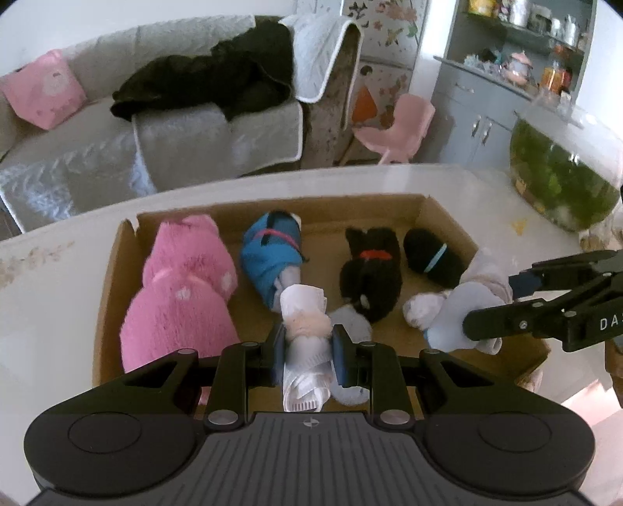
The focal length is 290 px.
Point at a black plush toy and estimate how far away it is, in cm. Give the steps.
Location: (370, 280)
Edge pixels: (340, 275), (401, 275)
Size in the image = 401 - 340 = 61 px
Physical size ≈ 5.1 cm
Depth = focal length * physical size / size in the image = 290 * 5.1 / 61 = 24.2 cm
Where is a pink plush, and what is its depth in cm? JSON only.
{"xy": [178, 310], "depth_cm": 15.1}
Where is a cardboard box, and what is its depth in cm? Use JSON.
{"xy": [325, 216], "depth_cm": 30.7}
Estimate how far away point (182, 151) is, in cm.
83.6
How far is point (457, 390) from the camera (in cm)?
6.8
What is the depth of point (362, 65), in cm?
110.8
